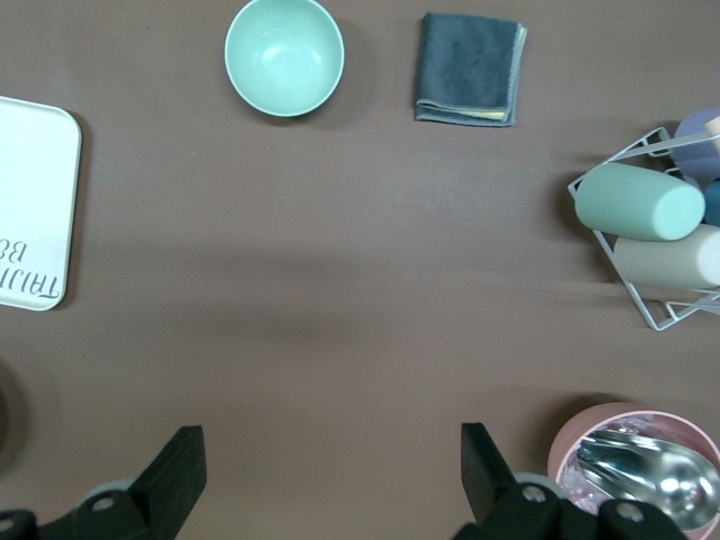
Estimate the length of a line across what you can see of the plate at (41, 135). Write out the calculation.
True size ~ 26.6 cm
Opposite edges: (40, 105), (40, 309)
Size in pixels = 309 - 105 = 204 px
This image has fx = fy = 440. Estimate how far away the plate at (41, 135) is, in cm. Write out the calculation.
Depth = focal length * true size / size in pixels = 440 * 26.6 / 204 = 57.4 cm
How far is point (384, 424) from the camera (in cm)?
59.4
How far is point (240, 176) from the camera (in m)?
0.557
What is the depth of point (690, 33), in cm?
52.1
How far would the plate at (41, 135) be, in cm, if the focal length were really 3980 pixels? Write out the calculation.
Depth = focal length * true size / size in pixels = 3980 * 26.6 / 204 = 519.0 cm
